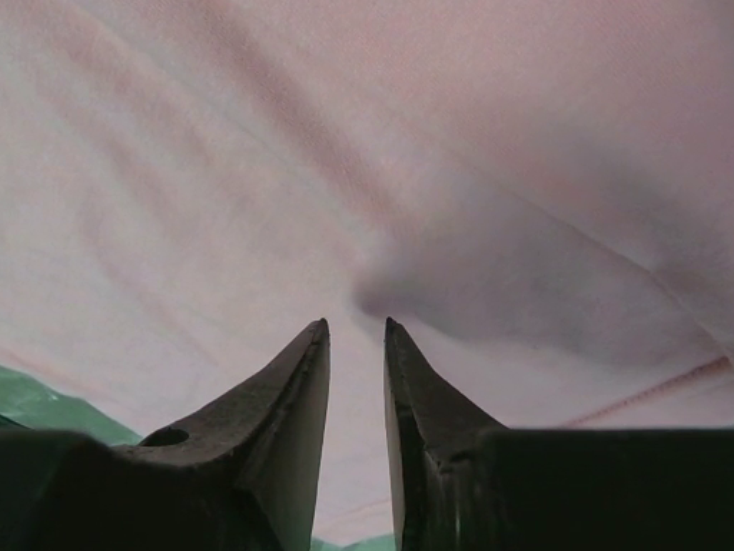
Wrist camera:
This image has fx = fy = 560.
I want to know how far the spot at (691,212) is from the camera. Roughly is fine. 111 mm.
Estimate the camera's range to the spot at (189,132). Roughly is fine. 136 mm.
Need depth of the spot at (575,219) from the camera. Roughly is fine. 121 mm.
